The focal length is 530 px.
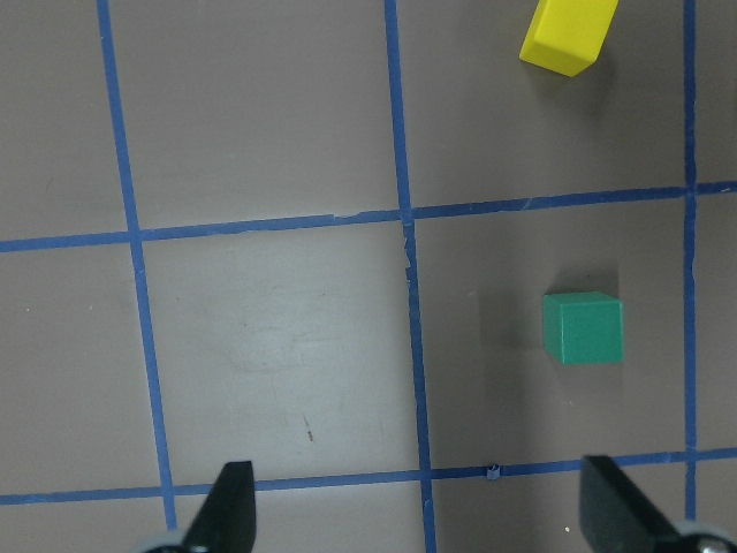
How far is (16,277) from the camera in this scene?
473mm

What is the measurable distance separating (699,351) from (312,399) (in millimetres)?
344

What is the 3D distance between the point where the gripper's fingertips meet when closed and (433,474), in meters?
0.353

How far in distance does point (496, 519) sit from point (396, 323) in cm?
20.6

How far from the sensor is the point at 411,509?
1.618ft

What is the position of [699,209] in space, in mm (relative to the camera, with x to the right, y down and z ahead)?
(279, -59, 453)

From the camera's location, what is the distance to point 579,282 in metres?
0.463

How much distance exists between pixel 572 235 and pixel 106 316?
41.5 cm

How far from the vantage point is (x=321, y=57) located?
1.457 feet

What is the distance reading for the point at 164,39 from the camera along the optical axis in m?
0.445

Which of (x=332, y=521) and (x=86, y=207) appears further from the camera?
(x=332, y=521)

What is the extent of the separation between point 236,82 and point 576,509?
0.484 m

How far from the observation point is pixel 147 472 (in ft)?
1.621

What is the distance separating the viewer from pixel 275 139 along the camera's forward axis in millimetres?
454

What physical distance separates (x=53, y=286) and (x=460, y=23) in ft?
1.368

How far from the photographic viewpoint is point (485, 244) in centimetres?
46.1

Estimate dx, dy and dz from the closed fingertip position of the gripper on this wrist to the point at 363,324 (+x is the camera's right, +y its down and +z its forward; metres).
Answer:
(-0.020, -0.017, 0.312)

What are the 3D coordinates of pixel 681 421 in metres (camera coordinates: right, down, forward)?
(0.277, 0.127, 0.476)

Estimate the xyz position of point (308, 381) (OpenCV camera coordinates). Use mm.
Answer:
(-57, 93, 480)

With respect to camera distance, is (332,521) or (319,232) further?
(332,521)

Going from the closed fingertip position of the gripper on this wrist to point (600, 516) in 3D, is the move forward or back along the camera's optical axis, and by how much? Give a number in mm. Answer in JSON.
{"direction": "back", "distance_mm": 28}

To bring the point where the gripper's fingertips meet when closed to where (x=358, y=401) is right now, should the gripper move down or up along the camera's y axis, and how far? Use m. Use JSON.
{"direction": "down", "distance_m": 0.053}

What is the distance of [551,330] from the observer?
448 mm

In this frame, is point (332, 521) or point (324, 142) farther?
point (332, 521)

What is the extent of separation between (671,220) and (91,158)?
49.9 centimetres
